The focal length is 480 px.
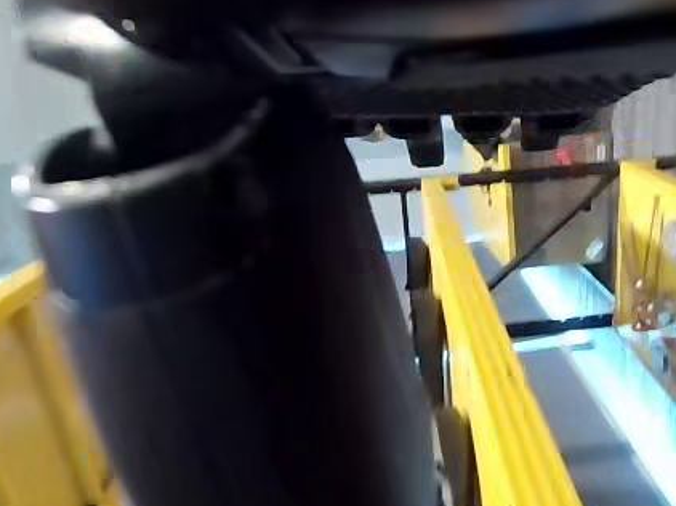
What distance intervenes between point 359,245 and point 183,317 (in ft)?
0.076

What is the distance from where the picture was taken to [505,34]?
0.050 meters

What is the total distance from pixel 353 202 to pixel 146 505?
0.146ft

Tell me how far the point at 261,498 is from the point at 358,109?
52 millimetres

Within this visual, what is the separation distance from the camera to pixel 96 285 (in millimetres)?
55

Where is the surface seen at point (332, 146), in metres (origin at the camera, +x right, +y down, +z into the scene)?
(-0.001, -0.013, 0.062)

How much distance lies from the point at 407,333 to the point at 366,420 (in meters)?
0.019

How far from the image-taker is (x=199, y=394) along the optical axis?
0.057m

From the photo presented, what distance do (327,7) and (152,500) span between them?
5.9 cm

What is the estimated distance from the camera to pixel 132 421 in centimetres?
5.9

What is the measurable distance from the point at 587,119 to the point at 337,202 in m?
0.071

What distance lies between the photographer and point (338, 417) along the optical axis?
0.063 metres

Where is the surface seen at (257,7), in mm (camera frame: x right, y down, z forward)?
(-8, -25, 49)

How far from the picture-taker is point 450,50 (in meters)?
0.052

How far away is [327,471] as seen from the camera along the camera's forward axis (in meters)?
0.063

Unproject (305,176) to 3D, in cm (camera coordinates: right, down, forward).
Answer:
(-0.4, -0.9, 5.7)

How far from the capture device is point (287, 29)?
2.01 inches

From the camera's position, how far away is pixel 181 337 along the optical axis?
0.055 metres
